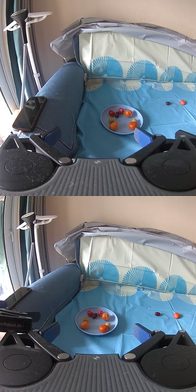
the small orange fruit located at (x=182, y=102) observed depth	0.589 meters.
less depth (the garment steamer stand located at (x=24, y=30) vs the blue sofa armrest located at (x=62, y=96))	The blue sofa armrest.
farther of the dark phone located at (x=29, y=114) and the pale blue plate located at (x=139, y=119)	The pale blue plate.
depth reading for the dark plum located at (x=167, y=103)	0.599 meters.
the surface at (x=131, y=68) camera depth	0.812 meters.
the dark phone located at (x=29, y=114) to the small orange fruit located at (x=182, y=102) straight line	0.826 meters.
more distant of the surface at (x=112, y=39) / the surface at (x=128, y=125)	The surface at (x=112, y=39).
